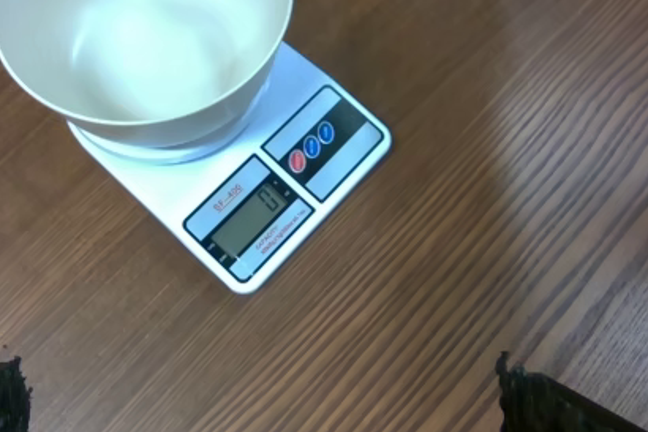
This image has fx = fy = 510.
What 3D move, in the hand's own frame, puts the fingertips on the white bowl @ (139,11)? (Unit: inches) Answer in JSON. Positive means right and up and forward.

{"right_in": -3.6, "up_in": 1.7, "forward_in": 11.8}

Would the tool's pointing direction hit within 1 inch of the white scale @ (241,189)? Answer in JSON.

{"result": false}

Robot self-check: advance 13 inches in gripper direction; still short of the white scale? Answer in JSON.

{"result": false}

